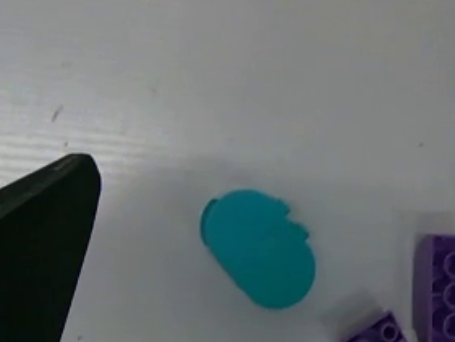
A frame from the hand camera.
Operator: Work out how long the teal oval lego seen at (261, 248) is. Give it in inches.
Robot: around 2.5 inches
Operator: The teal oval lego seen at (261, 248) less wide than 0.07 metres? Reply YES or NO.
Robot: YES
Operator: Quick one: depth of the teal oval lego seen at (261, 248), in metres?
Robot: Around 0.307 metres.
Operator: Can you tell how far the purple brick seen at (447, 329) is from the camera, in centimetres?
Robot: The camera is 33.8 centimetres from the purple brick seen at (447, 329).
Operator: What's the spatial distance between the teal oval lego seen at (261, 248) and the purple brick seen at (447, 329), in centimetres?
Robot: approx 11.4 centimetres
